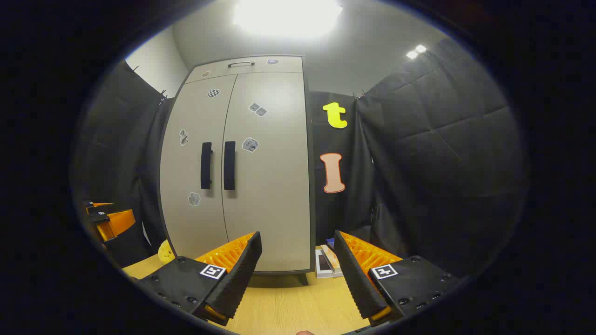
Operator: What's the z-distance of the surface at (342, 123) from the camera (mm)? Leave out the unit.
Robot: 1098
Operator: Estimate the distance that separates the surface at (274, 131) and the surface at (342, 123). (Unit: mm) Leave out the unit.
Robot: 850
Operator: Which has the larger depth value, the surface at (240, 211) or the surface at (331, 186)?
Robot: surface at (331, 186)
